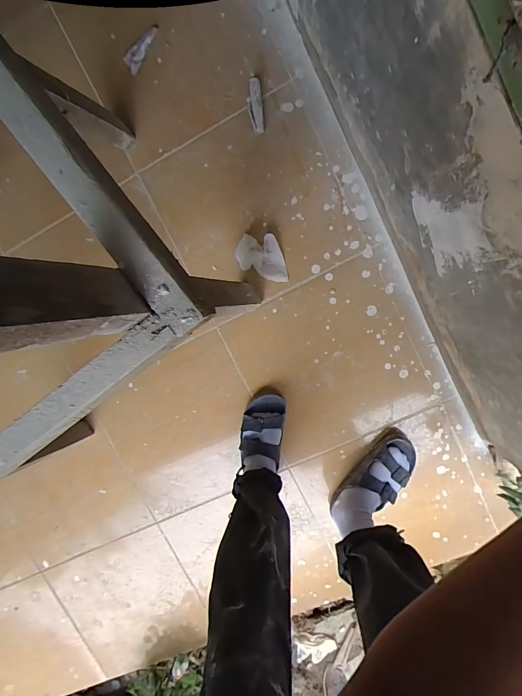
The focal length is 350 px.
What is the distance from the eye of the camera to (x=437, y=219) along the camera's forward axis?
1.814ft

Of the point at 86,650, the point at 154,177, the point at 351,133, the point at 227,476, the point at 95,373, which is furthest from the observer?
the point at 86,650

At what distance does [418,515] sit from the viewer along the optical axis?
2.873 ft

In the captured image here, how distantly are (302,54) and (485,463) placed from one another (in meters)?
1.01

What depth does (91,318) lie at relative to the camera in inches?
11.67

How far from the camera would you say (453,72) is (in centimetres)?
37.4

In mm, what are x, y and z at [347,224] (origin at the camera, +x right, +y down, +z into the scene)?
(195, -278, 796)

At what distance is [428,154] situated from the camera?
0.49 meters

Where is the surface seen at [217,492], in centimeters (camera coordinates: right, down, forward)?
(-11.2, 37.4, 91.4)

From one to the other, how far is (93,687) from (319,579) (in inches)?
29.48

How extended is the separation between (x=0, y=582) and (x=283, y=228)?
4.013 ft

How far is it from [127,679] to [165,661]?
0.358 ft

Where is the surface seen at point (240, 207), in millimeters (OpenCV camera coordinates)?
(-47, -323, 807)

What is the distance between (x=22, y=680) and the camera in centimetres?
101.6

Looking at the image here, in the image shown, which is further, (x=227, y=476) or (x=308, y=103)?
(x=227, y=476)

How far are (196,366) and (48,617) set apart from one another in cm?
82.3

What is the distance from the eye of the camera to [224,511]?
903 mm

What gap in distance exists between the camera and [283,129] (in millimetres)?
776

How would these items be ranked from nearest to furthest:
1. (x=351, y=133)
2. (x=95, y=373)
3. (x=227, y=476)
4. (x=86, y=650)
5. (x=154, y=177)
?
1. (x=95, y=373)
2. (x=351, y=133)
3. (x=154, y=177)
4. (x=227, y=476)
5. (x=86, y=650)

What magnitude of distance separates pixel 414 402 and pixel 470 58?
66.7 cm

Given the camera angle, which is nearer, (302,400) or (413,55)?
(413,55)

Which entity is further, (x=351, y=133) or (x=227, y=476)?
(x=227, y=476)

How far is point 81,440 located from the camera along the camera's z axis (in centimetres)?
86.3
